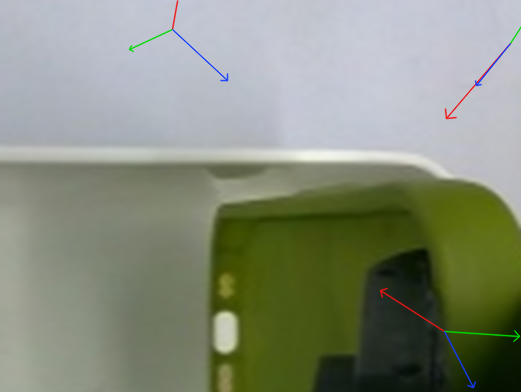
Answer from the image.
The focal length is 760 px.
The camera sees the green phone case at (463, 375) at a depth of 8.8 cm.
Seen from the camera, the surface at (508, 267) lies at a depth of 9.2 cm.
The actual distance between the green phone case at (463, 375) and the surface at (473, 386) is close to 0.2 cm.
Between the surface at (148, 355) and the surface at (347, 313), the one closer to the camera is the surface at (347, 313).
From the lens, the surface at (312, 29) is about 27.7 cm away.
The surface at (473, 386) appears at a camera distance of 8.8 cm.
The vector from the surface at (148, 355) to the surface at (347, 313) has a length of 9.8 cm.
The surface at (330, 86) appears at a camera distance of 27.7 cm.
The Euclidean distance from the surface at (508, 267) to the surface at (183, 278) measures 16.9 cm.
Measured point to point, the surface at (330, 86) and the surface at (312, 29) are 2.0 cm apart.
